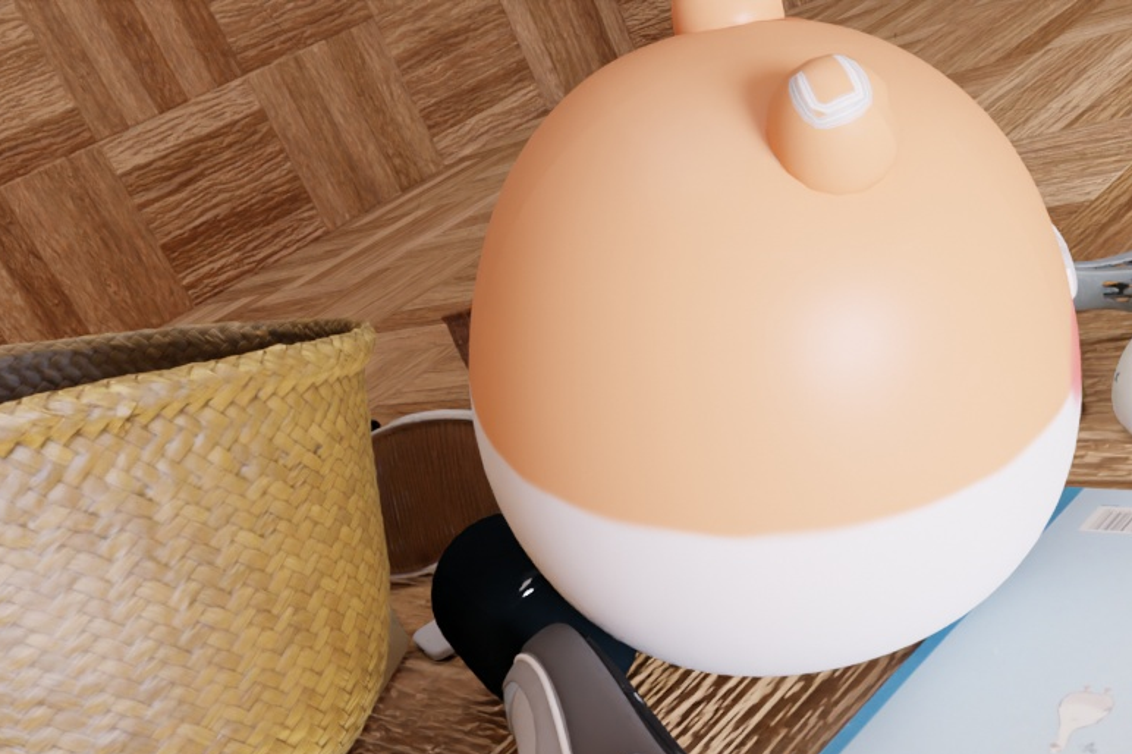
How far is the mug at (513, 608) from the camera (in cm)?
67.9
